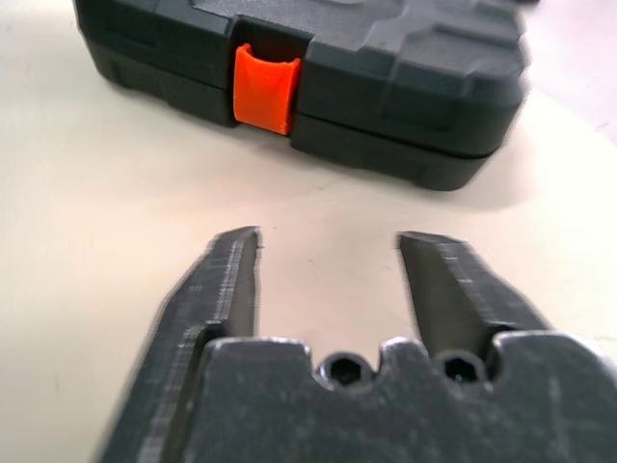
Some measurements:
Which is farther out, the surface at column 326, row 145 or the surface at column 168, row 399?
The surface at column 326, row 145 is deeper.

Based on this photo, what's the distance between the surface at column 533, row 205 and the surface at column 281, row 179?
Straight line: 13.4 cm.

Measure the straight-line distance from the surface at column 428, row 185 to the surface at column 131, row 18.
Roughly 16.1 cm in a straight line.

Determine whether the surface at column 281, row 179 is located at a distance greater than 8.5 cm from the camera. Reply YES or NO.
YES

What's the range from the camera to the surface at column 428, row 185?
Approximately 19.2 cm.

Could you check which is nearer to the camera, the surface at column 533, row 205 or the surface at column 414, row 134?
Should be the surface at column 414, row 134.

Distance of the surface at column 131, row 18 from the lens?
17.3 cm from the camera.

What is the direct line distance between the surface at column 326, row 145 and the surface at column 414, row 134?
Somewhere around 4.1 cm.

